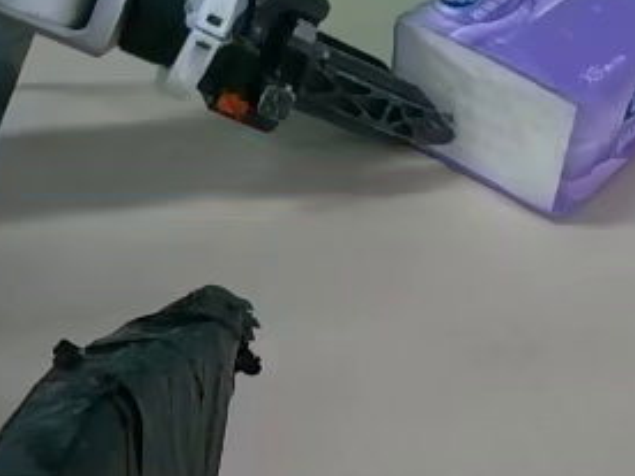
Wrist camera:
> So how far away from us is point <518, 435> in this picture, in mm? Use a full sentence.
The distance from the camera to point <518, 435> is 281 mm.
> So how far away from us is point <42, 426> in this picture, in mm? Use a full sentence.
The distance from the camera to point <42, 426> is 71 mm.
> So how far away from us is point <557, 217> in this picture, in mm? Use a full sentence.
The distance from the camera to point <557, 217> is 365 mm.
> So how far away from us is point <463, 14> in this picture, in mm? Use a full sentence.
The distance from the camera to point <463, 14> is 376 mm.
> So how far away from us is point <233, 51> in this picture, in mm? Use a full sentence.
The distance from the camera to point <233, 51> is 355 mm.
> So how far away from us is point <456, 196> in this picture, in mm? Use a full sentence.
The distance from the camera to point <456, 196> is 376 mm.
